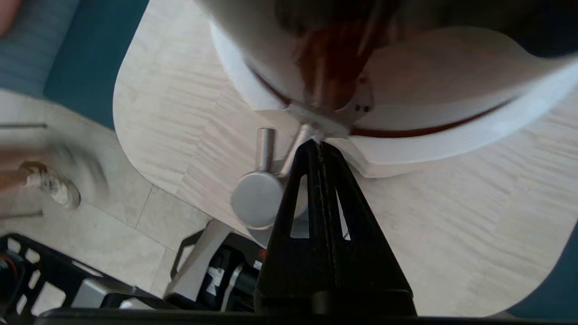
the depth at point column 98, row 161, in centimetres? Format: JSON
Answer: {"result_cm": 137.9}
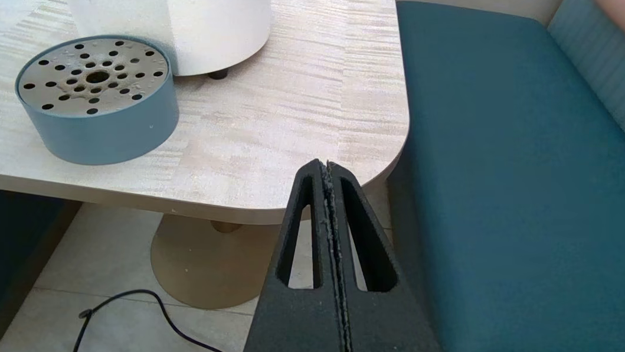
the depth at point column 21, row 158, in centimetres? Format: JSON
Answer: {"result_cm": 29.8}
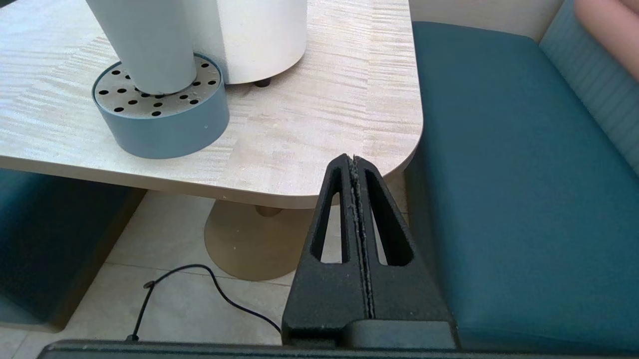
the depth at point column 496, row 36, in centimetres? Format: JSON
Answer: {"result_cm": 122.1}
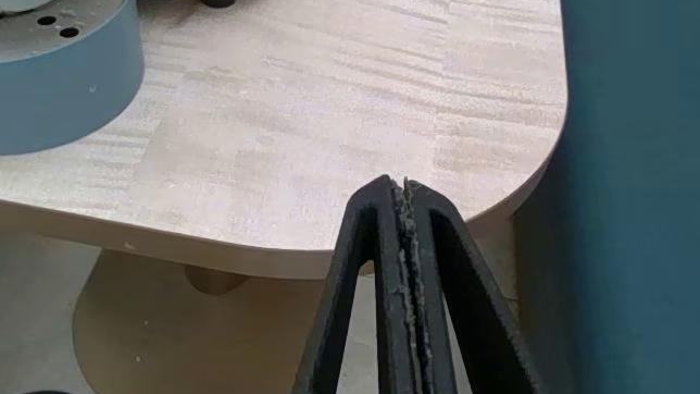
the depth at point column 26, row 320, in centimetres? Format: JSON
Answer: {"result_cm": 105.7}
